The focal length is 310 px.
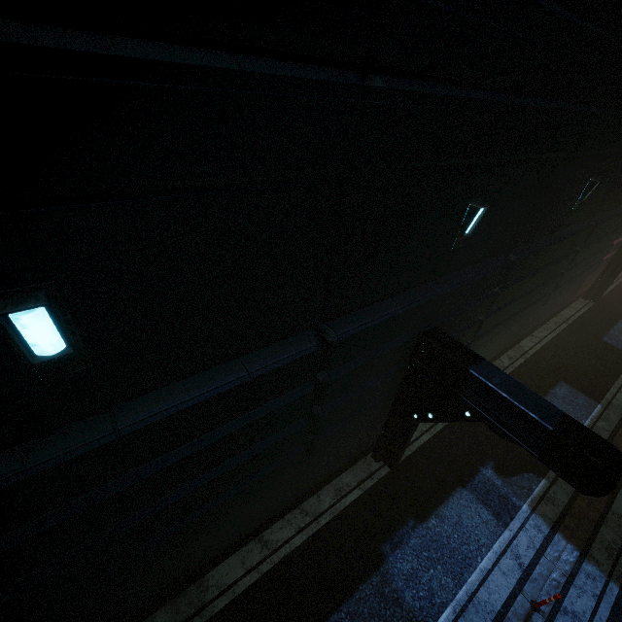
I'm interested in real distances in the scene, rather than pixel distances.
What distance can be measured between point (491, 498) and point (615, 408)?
7486mm

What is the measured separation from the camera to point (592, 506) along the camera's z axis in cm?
890

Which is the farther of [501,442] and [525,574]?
[501,442]

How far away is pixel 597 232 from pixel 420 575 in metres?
13.0

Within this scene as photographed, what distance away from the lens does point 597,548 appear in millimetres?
8094

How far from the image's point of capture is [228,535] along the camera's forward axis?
689 centimetres

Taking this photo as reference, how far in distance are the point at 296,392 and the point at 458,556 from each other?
6635mm

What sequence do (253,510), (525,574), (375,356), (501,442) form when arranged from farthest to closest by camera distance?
(501,442) > (525,574) > (253,510) > (375,356)

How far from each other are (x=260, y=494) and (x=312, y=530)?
2.18m

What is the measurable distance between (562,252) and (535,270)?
144cm

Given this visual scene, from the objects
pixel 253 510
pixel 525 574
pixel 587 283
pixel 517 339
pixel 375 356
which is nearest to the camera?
pixel 375 356

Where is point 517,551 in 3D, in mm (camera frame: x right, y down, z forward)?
(5217, 6076, 7855)

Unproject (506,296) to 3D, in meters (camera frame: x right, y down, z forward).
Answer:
(5.70, -0.41, 9.05)

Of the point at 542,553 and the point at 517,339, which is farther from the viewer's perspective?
the point at 517,339

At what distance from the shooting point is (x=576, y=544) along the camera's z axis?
8.09 metres

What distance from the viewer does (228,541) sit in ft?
23.3

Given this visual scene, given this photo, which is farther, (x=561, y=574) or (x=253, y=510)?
(x=561, y=574)

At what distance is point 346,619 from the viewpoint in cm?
656

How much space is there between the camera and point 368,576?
23.5ft

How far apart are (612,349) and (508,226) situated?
1350 cm

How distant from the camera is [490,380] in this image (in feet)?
18.6

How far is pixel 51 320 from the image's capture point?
7.87 feet

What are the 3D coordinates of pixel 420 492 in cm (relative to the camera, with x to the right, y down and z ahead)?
(309, 512, 879)
